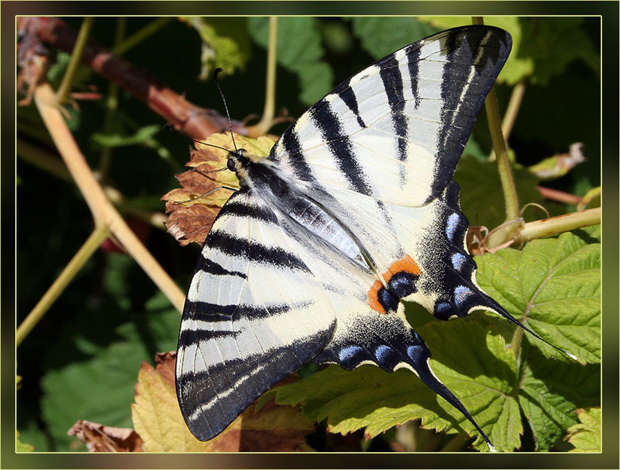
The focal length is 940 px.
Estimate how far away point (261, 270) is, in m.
0.12
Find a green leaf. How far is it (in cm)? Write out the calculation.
Location: (418, 400)
Edge pixels: (280, 402), (515, 380)
Size in the image = sqrt((515 - 280)**2 + (402 - 380)**2) = 236 px
Real size ~ 3.1 cm
Distance = focal length * real size / size in the image = 940 * 3.1 / 236 = 12.3 cm
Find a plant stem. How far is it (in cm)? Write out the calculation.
Location: (98, 194)
Edge pixels: (34, 93), (179, 310)
Size in the image = sqrt((179 - 34)**2 + (310 - 93)**2) = 261 px
Real size ~ 4.1 cm
Distance = focal length * real size / size in the image = 940 * 4.1 / 261 = 14.8 cm
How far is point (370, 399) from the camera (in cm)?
12.2
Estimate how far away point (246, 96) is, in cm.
18.9
